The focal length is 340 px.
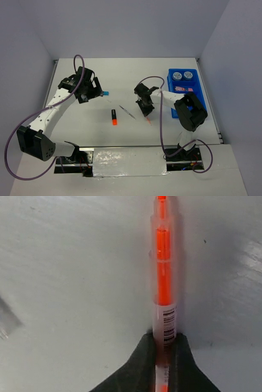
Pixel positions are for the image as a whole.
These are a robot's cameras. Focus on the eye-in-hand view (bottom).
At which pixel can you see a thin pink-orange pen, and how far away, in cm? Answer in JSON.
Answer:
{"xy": [162, 259], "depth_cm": 11.7}

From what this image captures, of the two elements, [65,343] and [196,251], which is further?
[65,343]

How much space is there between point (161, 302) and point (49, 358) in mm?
68

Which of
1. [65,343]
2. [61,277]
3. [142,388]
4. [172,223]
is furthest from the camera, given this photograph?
[65,343]

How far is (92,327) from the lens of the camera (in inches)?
5.83

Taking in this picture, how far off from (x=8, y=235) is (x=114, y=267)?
3.9 centimetres

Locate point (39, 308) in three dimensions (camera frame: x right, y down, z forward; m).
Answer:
(-0.037, 0.006, 0.145)

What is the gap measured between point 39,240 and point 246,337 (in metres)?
0.091

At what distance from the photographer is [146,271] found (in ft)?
0.411

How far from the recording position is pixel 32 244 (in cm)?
12.6

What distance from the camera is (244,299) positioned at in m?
0.127

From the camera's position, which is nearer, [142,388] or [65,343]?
[142,388]

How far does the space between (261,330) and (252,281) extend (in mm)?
26

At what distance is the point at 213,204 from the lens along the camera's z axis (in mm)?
105

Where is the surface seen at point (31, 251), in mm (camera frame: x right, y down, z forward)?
(-36, -16, 128)

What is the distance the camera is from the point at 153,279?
0.127m

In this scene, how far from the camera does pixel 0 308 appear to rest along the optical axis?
5.84 inches

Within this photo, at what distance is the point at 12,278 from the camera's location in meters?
0.137
